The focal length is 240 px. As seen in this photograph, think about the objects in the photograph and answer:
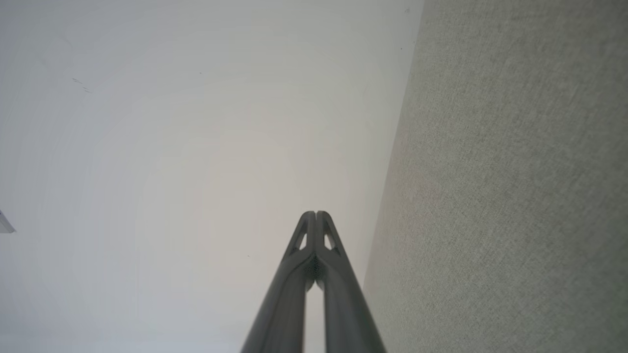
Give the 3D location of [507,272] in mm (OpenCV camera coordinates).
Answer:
(124, 51, 153)

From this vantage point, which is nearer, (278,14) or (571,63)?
(571,63)

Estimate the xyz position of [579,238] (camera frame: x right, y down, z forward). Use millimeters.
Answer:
(129, 22, 113)

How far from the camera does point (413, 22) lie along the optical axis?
1.529ft

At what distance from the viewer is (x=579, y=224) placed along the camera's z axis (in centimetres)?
11.3

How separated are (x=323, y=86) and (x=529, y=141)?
401mm

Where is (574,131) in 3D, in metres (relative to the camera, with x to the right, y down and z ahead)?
(0.129, -0.031, 0.114)

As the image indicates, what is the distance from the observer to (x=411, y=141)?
30.4 centimetres

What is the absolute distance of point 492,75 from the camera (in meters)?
0.17

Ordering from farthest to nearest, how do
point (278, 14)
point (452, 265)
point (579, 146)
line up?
1. point (278, 14)
2. point (452, 265)
3. point (579, 146)

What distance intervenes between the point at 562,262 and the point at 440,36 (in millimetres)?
229

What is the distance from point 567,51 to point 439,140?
0.393 ft

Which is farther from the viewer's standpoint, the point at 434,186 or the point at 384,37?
the point at 384,37

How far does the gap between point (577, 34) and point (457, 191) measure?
122mm

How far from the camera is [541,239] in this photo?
0.13 meters

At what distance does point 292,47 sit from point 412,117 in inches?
11.07

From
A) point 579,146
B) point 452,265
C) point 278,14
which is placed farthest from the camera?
point 278,14

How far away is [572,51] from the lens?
0.371 ft

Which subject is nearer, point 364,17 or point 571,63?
point 571,63

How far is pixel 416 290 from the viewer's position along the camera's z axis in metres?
0.27

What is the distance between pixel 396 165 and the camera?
0.35 meters

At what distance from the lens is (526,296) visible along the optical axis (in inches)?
5.50

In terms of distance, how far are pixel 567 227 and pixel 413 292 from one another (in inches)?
7.44
